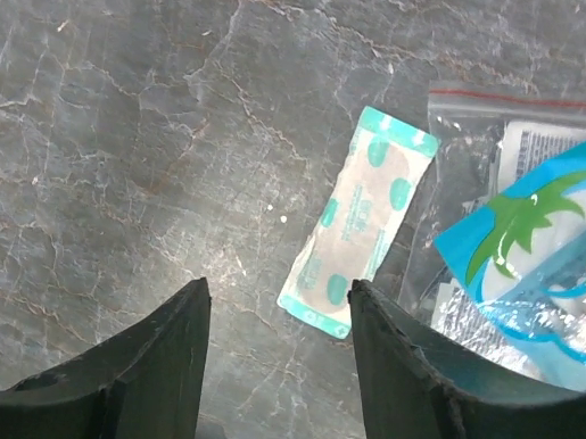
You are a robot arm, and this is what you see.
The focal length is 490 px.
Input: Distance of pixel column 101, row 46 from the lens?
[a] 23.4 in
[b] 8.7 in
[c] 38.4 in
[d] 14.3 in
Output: [b]
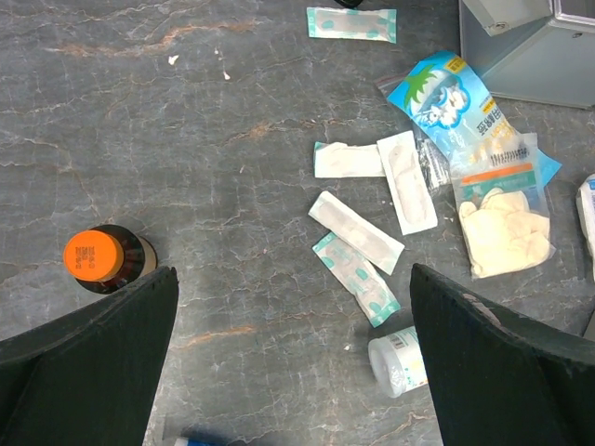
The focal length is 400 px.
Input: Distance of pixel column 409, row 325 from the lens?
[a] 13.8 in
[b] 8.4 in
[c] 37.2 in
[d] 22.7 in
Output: [a]
